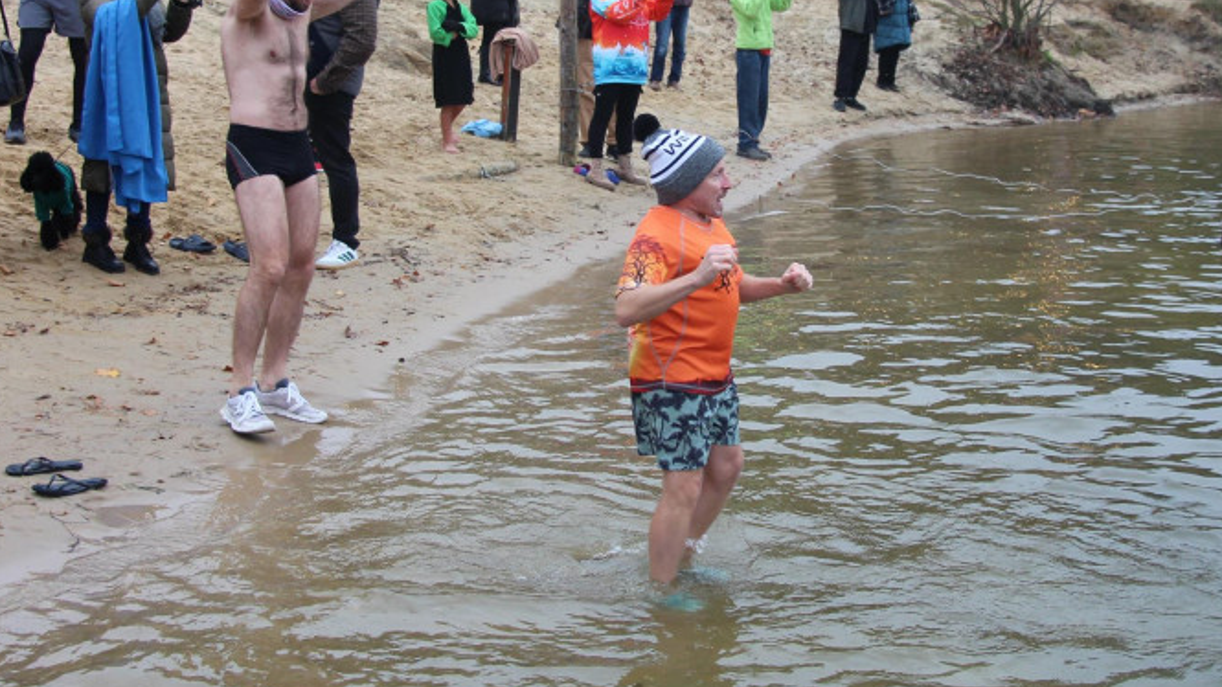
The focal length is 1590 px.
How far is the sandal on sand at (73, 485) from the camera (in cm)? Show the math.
Opposite edges: (31, 488), (106, 481)
Physical size ≈ 29.6 cm
Apparent size = √((106 - 31)² + (488 - 481)²) = 75 px
Depth = focal length × physical size / apparent size = 1590 × 29.6 / 75 = 627.5 cm
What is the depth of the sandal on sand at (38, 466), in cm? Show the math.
Opposite edges: (4, 470), (82, 462)
Physical size ≈ 31.0 cm
Apparent size = √((82 - 4)² + (470 - 462)²) = 78 px
Depth = focal length × physical size / apparent size = 1590 × 31.0 / 78 = 631.9 cm
